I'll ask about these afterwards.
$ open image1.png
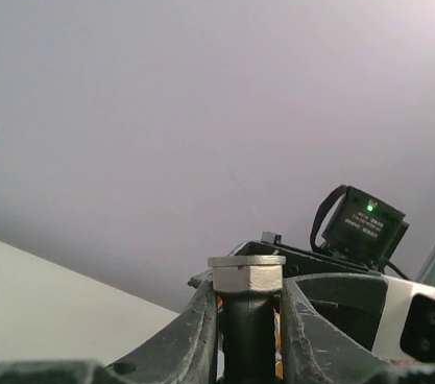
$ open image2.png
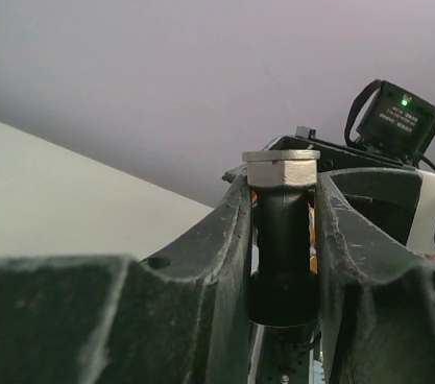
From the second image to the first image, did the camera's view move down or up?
up

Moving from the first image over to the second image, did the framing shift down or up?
down

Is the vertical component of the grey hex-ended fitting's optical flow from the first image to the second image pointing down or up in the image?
up

